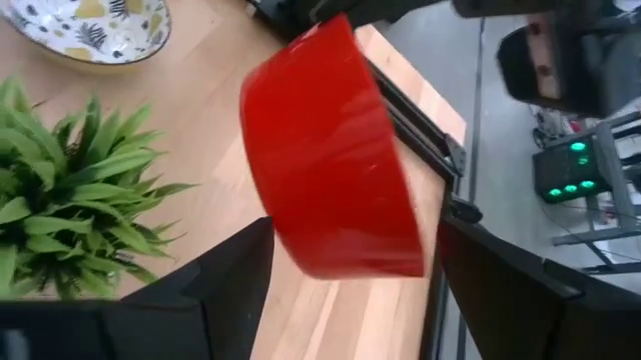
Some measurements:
Which side edge, right or left, would the plant leave the frame through if it took the longest horizontal path out? Answer in JSON. Answer: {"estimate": "right"}
Left or right: which direction should I push the plant to widen its gap from the photo's centre line? Answer in JSON. Answer: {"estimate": "left"}
